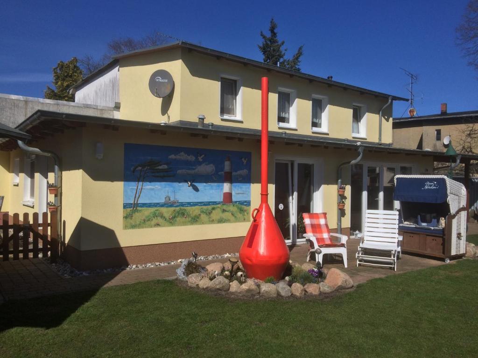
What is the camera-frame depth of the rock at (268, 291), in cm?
609.8
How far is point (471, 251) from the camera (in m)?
9.680
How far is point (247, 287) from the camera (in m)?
6.129
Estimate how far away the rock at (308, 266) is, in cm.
741.0
